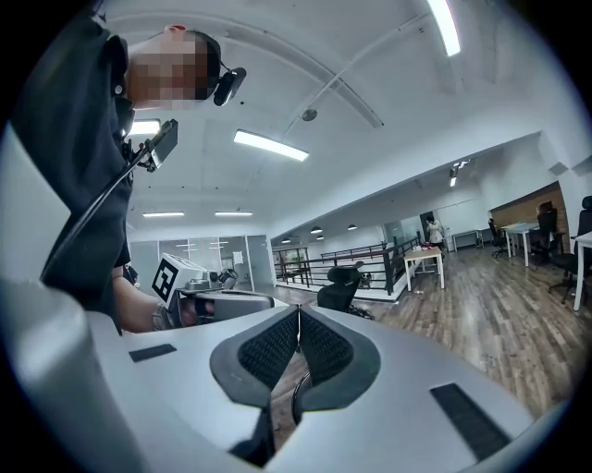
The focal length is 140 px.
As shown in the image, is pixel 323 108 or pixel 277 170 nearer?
pixel 323 108

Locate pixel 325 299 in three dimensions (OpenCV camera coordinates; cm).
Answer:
(20.8, 50.6, 105.7)

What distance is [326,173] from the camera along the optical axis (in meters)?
3.40

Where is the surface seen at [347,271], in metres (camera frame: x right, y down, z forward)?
(0.370, 0.263, 1.028)

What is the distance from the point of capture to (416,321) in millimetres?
1406

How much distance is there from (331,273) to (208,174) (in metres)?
3.90

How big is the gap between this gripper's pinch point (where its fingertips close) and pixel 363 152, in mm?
3318

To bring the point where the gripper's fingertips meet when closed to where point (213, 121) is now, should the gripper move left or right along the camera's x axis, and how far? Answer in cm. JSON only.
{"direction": "left", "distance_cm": 149.1}

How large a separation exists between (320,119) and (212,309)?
3.11m

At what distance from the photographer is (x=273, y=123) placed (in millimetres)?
2142

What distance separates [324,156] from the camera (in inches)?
126.31

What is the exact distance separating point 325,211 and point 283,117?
2292 millimetres

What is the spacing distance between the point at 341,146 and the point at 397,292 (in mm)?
3453

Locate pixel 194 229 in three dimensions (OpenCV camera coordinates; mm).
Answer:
(-3552, -257, 4088)

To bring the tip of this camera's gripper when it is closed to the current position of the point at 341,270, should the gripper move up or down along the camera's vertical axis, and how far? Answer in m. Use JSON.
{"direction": "down", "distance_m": 0.199}

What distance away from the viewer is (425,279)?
2.68 metres

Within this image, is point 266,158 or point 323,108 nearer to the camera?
point 323,108

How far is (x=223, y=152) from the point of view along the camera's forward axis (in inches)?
102.13

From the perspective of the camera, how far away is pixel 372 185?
2466mm

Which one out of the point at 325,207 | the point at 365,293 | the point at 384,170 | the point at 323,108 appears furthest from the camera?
the point at 325,207

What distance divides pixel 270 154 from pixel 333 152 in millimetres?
1525

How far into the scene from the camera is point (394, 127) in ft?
6.24

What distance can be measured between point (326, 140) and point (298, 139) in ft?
2.12

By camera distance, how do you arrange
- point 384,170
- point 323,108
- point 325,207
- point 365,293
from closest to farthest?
point 323,108
point 384,170
point 365,293
point 325,207

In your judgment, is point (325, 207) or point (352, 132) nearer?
point (352, 132)

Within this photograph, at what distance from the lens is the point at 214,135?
207.5cm

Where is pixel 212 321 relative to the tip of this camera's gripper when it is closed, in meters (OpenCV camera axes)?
(-0.113, 0.063, 0.050)
